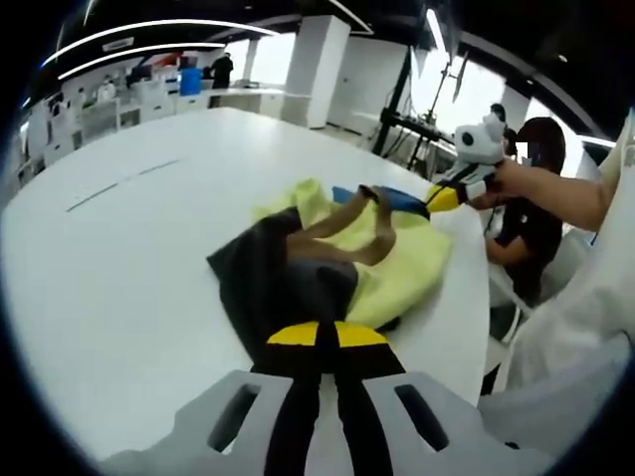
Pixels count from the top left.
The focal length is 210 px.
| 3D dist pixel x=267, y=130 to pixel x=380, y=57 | 467.4 cm |
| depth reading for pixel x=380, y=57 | 317.0 cm |
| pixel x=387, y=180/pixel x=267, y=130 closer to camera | pixel x=387, y=180 |
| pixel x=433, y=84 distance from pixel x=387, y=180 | 435.4 cm |
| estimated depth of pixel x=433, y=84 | 288.2 cm |
